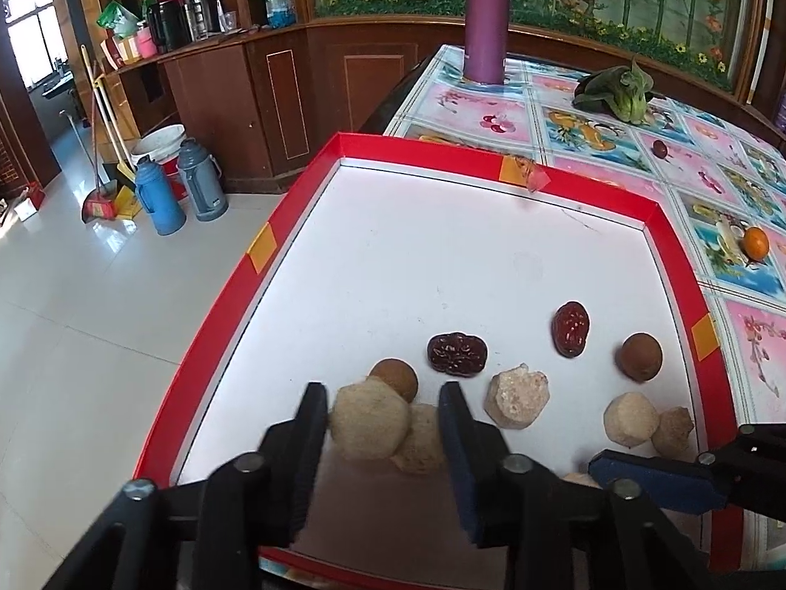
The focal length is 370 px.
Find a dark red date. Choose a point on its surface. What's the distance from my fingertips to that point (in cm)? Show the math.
Where the fingertips would meet: at (379, 397), depth ≈ 13.1 cm
Dark red date: at (453, 353), depth ≈ 15.7 cm
Forward = object depth − fingertip depth = 15.7 − 13.1 = 2.6 cm
Right of the fingertips ≈ 3.2 cm
Down from the fingertips ≈ -1.2 cm
Straight-line distance = √(forward² + right² + down²) = √(2.6² + 3.2² + (-1.2)²) = 4.3 cm
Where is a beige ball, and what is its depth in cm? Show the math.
Location: (369, 416)
Edges: (369, 377), (369, 459)
Size in pixels = 459 − 377 = 82 px
True size ≈ 2.7 cm
Distance = focal length × true size / size in pixels = 370 × 2.7 / 82 = 12.2 cm
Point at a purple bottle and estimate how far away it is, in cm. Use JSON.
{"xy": [480, 30], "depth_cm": 40.3}
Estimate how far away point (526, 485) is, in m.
0.070
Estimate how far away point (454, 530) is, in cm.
12.2
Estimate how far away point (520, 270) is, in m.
0.209
